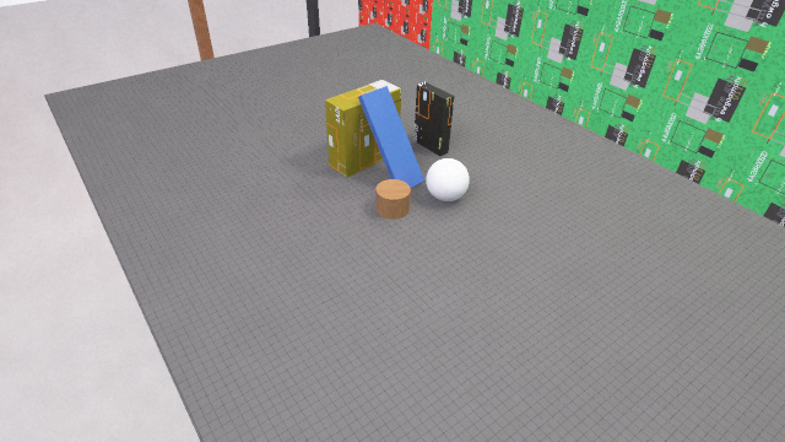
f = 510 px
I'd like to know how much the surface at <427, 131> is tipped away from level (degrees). 90
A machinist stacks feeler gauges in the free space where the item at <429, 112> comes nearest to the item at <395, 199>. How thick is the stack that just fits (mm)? 126
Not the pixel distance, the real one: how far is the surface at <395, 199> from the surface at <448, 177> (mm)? 74
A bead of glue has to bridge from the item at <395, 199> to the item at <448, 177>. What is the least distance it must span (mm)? 26
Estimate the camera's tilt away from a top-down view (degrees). 51
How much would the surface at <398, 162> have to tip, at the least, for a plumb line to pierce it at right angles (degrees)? 54
